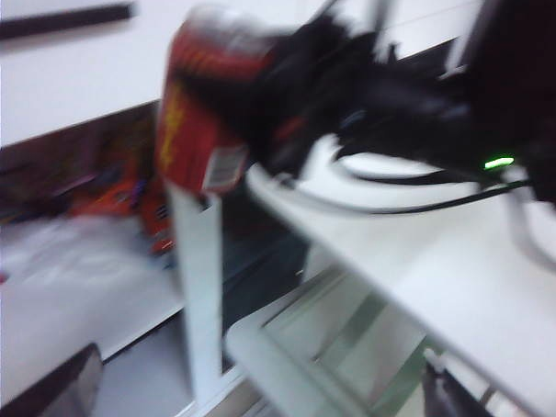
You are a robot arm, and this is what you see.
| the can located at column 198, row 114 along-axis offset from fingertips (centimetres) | 16.5 |
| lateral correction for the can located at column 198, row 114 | left |
